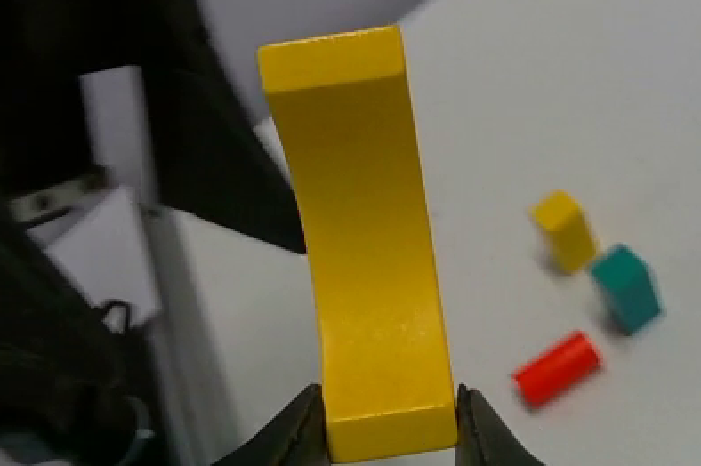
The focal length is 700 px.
Along the camera's viewing axis, the yellow arch located at (363, 228) is 14 cm out.
The length of the yellow arch located at (363, 228) is about 7 cm.
